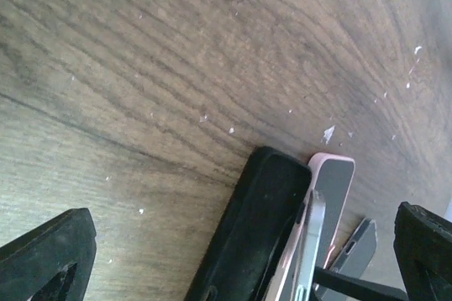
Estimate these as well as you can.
In the camera's view, would moving the gripper a little to the left bring it sideways nearer to the phone @ (354, 256)?
Answer: no
Tapping the phone @ (354, 256) on its left edge sends it which way, away from the centre or toward the centre of the image?
Answer: away from the centre
